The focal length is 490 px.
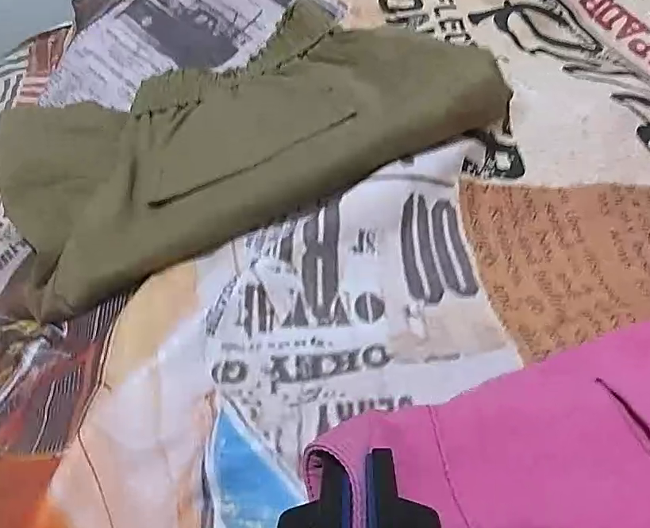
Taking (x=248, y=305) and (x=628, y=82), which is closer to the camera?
(x=248, y=305)

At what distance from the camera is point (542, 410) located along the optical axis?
0.12 m

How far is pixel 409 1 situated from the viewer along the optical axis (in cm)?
41.0

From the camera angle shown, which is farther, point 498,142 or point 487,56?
point 498,142

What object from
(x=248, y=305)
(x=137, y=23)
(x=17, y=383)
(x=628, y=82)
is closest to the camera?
(x=248, y=305)

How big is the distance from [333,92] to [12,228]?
215 millimetres

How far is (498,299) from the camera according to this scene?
0.620 ft

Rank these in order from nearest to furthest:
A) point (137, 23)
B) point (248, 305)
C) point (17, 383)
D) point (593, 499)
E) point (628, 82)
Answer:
point (593, 499) → point (248, 305) → point (17, 383) → point (628, 82) → point (137, 23)

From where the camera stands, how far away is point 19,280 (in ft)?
0.83

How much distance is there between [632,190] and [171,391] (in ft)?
0.83

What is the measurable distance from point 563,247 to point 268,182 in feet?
0.47

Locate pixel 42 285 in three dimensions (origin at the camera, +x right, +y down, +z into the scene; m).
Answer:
(-0.166, 0.006, 0.252)

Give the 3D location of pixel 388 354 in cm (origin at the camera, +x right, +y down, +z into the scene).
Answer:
(2.2, 3.1, 16.7)

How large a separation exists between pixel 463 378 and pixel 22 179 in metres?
0.30

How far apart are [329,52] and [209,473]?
26.7 cm

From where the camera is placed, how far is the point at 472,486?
9.9 centimetres

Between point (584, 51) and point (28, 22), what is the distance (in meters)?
1.42

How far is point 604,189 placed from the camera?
0.23 metres

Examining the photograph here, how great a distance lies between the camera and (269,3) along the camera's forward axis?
42.3 cm

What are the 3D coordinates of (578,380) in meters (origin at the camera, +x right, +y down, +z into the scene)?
(0.073, 0.032, 0.123)

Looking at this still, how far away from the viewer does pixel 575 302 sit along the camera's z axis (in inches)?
7.40

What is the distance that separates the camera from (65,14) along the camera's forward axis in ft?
3.68

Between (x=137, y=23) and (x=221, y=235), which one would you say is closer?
(x=221, y=235)
